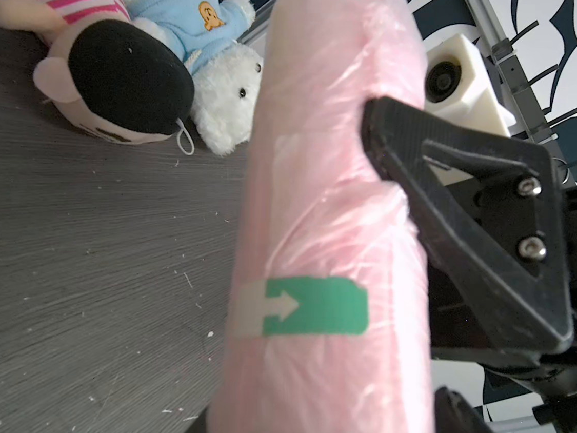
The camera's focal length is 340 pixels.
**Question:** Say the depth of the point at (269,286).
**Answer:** 0.073 metres or so.

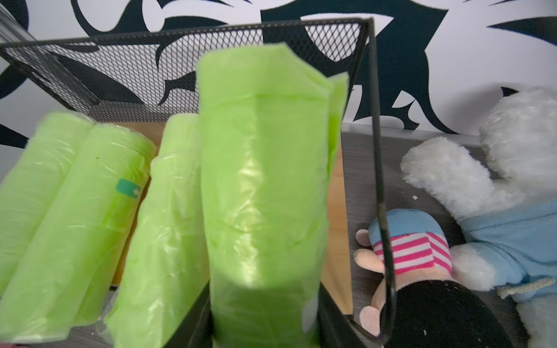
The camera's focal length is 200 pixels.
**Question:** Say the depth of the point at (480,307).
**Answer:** 0.189 metres or so.

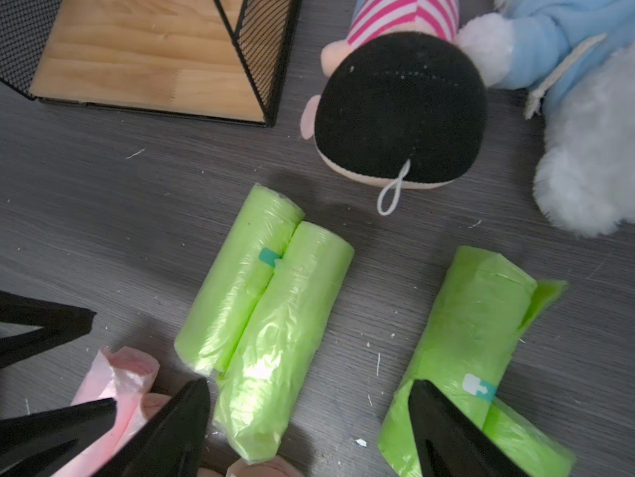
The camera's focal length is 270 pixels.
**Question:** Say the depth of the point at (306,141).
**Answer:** 0.259 metres or so.

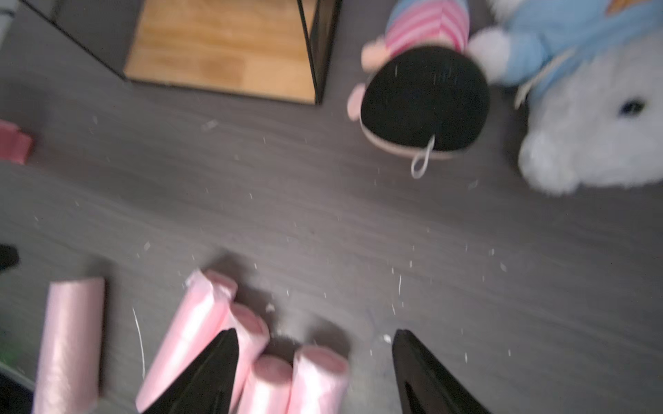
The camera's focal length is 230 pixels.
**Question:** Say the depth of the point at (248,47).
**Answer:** 0.314 metres or so.

